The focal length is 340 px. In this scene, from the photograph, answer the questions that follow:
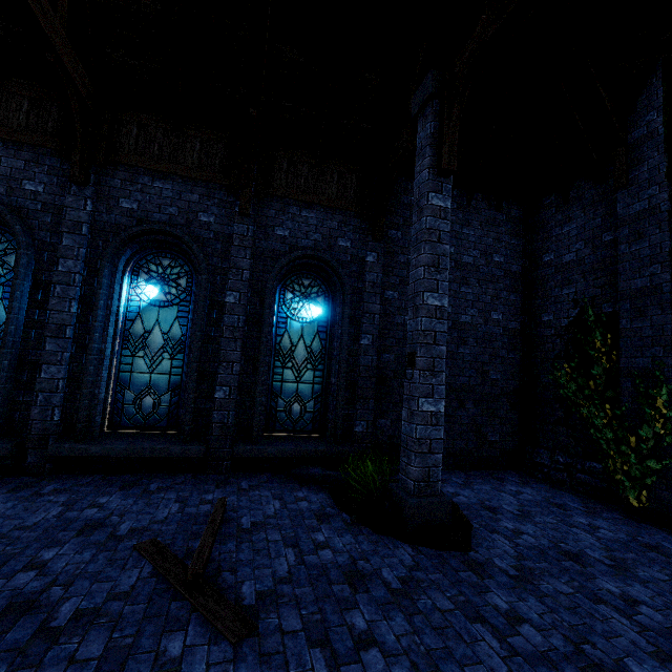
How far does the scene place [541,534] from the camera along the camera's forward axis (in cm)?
497

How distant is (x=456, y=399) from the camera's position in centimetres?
827

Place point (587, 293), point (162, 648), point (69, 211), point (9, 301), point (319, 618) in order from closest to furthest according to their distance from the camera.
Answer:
point (162, 648) < point (319, 618) < point (9, 301) < point (69, 211) < point (587, 293)

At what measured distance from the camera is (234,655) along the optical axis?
2.54m

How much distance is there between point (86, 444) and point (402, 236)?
25.3 ft

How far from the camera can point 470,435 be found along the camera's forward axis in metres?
8.30

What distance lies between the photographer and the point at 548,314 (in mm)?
8430

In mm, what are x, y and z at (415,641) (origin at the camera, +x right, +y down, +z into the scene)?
(662, 2548, 2807)

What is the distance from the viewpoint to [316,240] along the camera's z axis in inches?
299

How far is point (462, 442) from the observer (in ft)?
27.0

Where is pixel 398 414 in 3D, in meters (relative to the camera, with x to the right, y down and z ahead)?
(1.45, 1.82, 7.82)

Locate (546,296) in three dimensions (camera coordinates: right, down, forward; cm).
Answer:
(535, -100, 854)

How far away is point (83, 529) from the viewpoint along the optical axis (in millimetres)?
4172

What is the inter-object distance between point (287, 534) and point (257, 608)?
4.53ft

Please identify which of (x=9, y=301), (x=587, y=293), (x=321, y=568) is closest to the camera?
(x=321, y=568)

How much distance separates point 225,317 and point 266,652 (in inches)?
213

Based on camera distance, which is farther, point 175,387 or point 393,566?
point 175,387

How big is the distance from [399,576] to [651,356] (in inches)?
232

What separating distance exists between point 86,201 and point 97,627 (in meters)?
6.69

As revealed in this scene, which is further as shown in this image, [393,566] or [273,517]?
[273,517]

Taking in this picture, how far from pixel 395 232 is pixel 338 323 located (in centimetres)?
271

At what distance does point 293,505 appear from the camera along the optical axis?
5367mm

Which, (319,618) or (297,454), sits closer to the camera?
(319,618)
